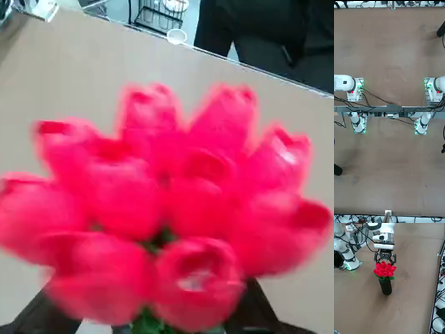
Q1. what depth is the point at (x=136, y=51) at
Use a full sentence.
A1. Looking through the camera, the point at (x=136, y=51) is about 60.5 cm away.

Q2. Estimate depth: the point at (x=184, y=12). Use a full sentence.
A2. From the lens, the point at (x=184, y=12) is about 163.2 cm away.

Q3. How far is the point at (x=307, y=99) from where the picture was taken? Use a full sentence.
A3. In this image, the depth of the point at (x=307, y=99) is roughly 59.6 cm.

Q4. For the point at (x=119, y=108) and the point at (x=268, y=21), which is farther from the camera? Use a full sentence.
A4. In this photo, of the point at (x=119, y=108) and the point at (x=268, y=21), the more distant one is the point at (x=268, y=21).

